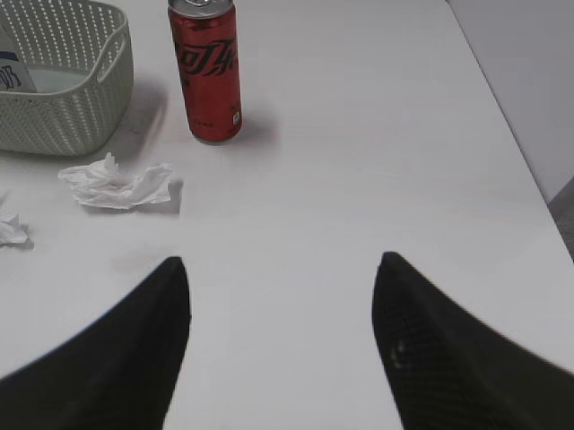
Input: to get to the milk at column 11, row 71, which way does the gripper go and how far on each axis
Use a full sentence.
Output: Relative to the gripper's fingertips, the milk at column 11, row 71 is positioned 10.5in left, 0.2in up and 14.3in forward.
Input: Would you say the basket at column 63, row 107 is left or right of the gripper? Use a full sentence.
Output: For alignment with the basket at column 63, row 107, the direction of travel is left.
